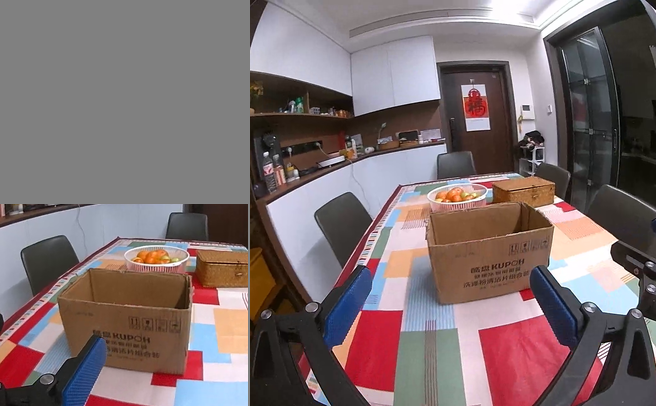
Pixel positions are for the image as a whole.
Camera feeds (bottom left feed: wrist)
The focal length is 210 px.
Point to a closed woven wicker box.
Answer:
[231, 268]

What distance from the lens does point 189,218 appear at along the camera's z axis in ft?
5.540

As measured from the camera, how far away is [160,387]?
0.348m

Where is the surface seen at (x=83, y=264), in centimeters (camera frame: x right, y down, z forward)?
(-19.0, -17.7, 92.6)

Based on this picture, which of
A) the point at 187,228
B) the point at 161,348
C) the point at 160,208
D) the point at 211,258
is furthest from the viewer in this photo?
the point at 160,208

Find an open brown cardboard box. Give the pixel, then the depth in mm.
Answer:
(128, 316), 318 mm

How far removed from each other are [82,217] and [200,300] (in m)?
1.546

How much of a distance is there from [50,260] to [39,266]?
0.284 feet

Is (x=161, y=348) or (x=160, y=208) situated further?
(x=160, y=208)

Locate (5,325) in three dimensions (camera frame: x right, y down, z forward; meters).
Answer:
(-0.361, 0.071, 0.543)

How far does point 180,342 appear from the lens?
31.8 centimetres

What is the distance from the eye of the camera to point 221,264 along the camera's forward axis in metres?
0.610

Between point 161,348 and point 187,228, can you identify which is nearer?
point 161,348

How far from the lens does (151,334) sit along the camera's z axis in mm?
324

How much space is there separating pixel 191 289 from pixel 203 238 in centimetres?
155.2

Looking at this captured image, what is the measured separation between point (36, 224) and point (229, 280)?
1236 mm

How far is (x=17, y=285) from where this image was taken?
1.175m

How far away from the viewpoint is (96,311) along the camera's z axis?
1.092 feet

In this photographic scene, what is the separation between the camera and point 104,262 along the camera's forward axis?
3.115ft
